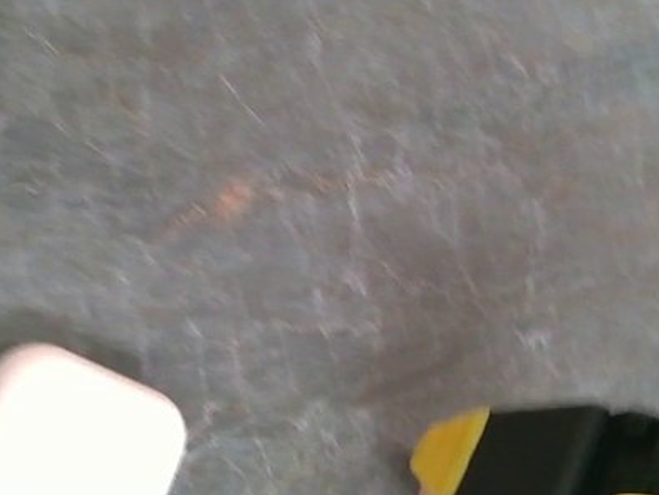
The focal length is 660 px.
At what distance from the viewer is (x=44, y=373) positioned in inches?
6.33

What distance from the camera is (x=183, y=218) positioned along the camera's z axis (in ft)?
0.710

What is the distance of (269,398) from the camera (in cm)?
23.3

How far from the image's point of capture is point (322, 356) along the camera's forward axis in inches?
9.96

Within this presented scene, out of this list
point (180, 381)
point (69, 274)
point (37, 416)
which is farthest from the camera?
point (180, 381)

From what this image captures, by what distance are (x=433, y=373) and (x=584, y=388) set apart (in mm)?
139

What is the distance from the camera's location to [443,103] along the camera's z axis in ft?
1.074

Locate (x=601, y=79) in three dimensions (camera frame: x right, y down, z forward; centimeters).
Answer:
(17.5, -10.8, 45.3)

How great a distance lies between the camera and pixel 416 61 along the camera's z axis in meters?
0.316

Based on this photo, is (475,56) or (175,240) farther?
(475,56)

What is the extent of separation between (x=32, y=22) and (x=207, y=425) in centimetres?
13.6

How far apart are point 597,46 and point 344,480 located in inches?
13.54

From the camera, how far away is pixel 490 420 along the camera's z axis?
0.227m

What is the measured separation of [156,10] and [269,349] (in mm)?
122

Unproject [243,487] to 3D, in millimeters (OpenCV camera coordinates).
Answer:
(-29, 82, 220)

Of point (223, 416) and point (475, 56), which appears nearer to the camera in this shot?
point (223, 416)

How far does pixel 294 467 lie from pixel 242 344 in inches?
1.99

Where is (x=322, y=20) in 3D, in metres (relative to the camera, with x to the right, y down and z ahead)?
(-0.003, -0.092, 0.275)

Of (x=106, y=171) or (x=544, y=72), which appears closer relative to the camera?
(x=106, y=171)

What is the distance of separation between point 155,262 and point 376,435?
0.396ft

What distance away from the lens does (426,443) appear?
0.249 meters

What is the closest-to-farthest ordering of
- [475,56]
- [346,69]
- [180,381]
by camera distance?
1. [180,381]
2. [346,69]
3. [475,56]

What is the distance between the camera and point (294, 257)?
0.249 meters
